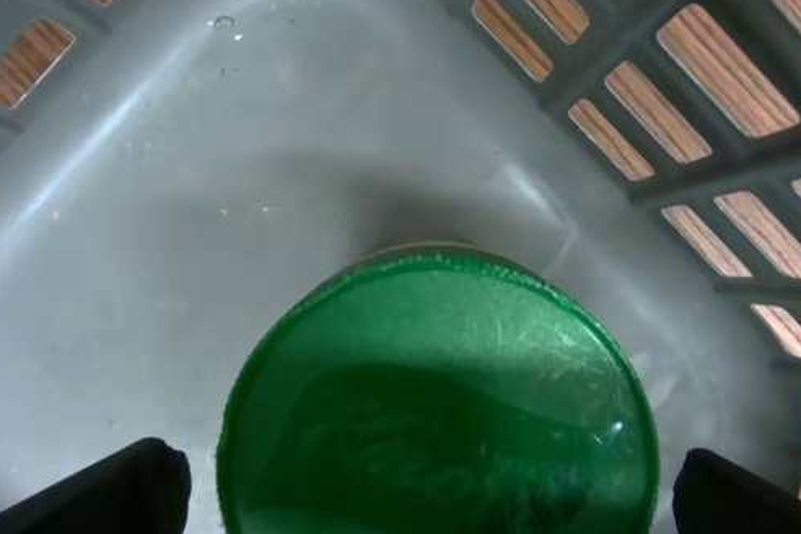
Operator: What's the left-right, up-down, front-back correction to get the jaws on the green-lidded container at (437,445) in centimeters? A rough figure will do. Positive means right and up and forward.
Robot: 0, 2, -1
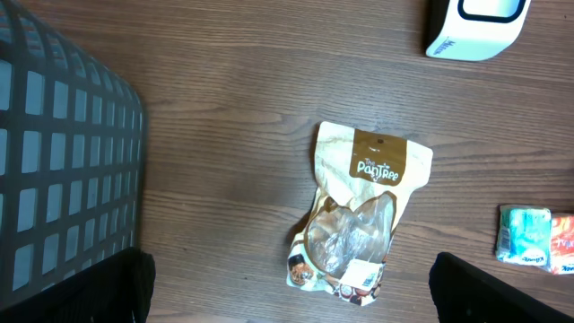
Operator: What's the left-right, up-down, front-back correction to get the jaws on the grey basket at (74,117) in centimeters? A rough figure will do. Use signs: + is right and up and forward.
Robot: -17, 0, 15
